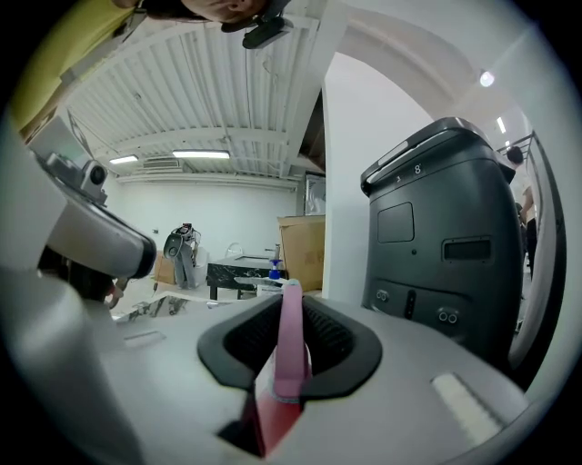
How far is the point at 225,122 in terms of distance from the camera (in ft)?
5.953

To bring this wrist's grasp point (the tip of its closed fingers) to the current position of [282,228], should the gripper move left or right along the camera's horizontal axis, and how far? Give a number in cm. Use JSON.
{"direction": "left", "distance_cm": 5.9}

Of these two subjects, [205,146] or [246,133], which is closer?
[246,133]

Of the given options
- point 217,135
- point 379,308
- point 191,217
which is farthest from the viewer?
point 191,217

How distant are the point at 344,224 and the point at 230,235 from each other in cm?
313.3

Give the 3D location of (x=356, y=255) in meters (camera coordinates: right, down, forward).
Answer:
(0.366, 0.147, 0.723)

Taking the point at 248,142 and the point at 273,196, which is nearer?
the point at 248,142

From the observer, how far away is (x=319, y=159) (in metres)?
2.395

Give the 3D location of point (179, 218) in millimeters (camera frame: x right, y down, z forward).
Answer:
(-3000, -298, 3063)

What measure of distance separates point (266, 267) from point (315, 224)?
44.8 cm

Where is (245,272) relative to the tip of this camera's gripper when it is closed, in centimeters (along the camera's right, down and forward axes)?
(-29.1, 21.8, 72.0)

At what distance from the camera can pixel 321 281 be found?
0.894 m

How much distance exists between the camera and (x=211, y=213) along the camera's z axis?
10.656 feet

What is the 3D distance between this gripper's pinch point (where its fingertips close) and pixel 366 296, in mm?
567

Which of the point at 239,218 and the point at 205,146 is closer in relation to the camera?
the point at 205,146

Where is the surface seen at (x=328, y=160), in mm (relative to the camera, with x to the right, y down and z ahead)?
(242, -458, 832)

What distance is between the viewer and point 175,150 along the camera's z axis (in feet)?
6.387

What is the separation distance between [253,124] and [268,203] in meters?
1.938

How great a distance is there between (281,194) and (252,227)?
3.819ft

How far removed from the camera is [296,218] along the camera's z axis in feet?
3.586

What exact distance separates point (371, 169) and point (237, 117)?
234.4cm

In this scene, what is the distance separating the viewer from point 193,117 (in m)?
1.604

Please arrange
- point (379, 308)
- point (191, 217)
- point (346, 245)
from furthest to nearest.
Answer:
point (191, 217) > point (346, 245) > point (379, 308)

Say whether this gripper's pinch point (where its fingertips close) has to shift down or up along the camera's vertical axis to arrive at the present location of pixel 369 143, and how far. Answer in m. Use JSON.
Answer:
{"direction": "up", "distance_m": 0.708}

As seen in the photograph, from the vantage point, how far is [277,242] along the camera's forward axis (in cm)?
344.9

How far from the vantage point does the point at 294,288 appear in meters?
0.112

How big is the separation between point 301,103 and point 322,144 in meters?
0.853
